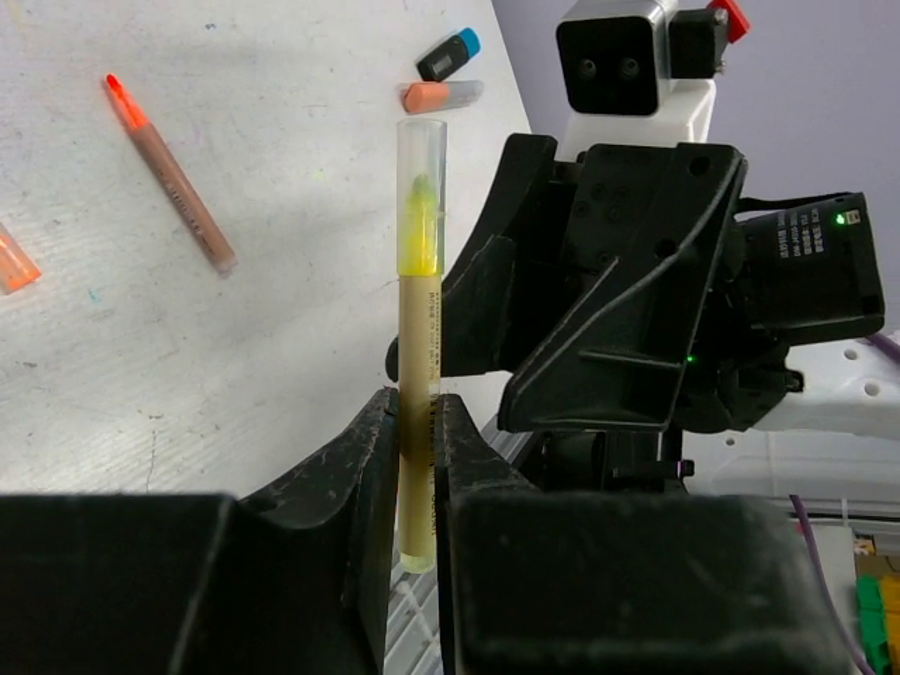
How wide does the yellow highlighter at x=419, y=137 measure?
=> 0.011 m
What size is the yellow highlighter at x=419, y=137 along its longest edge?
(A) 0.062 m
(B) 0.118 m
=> B
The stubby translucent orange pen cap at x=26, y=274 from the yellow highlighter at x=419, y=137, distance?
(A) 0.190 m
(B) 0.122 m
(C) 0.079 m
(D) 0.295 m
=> A
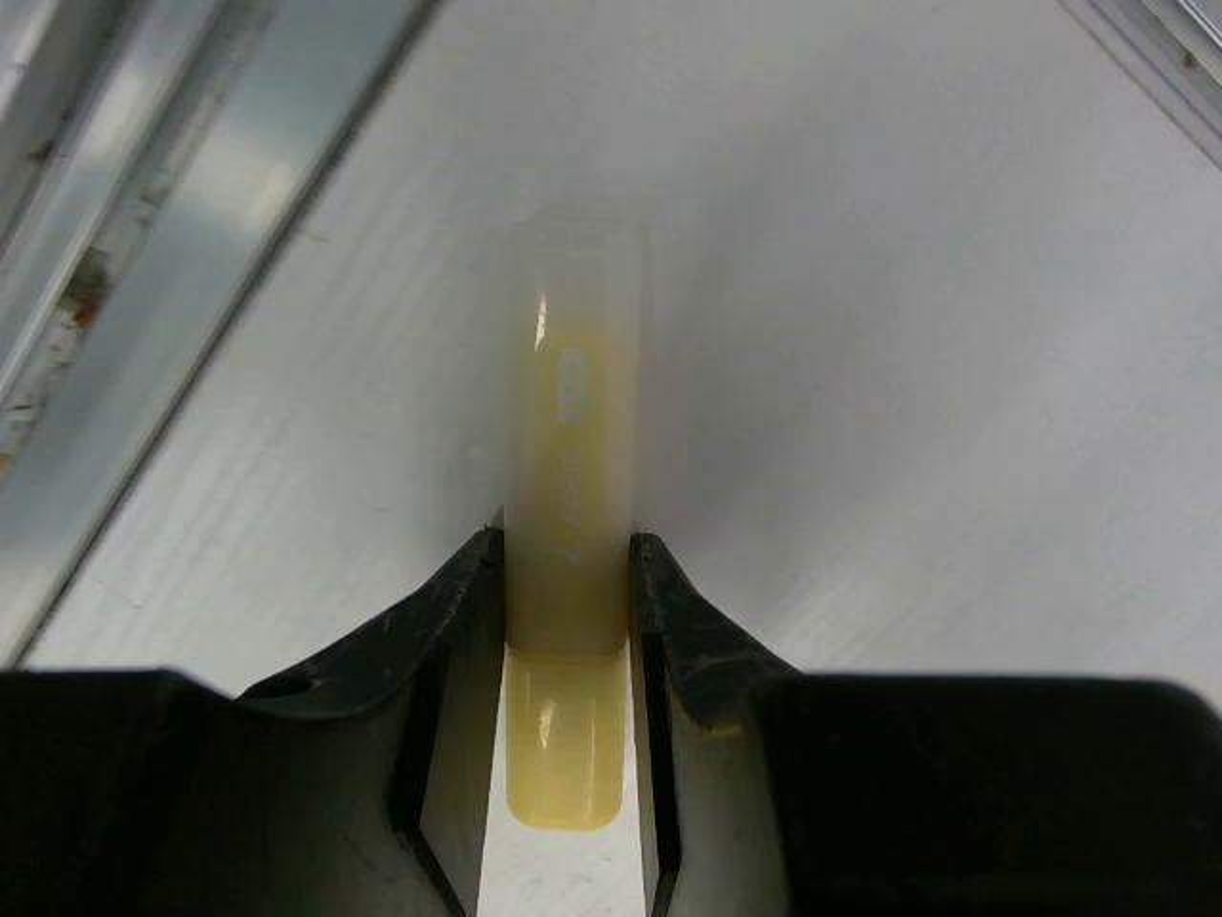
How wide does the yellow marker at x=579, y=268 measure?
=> 0.024 m
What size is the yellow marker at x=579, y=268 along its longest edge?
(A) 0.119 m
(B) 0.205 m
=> A
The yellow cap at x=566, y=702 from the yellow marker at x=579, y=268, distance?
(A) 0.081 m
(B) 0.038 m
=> A
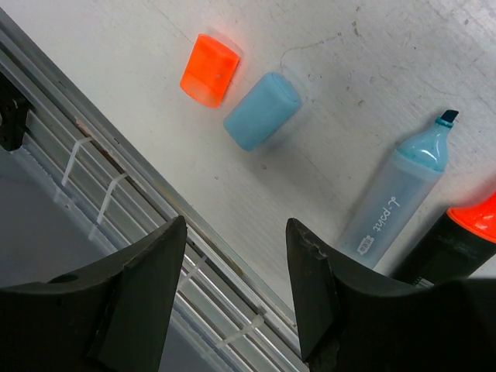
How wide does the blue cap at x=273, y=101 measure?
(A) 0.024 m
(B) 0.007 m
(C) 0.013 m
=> A
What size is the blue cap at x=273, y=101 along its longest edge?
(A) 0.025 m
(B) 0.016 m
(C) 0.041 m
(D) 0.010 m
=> C
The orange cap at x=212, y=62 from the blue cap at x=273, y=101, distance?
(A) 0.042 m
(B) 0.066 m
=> A
